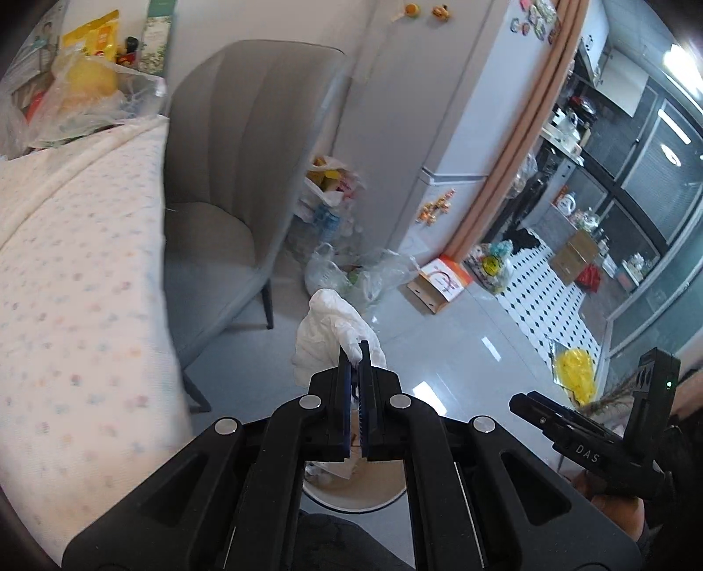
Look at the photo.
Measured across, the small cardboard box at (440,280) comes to 20 cm.
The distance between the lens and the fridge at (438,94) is 64 cm.
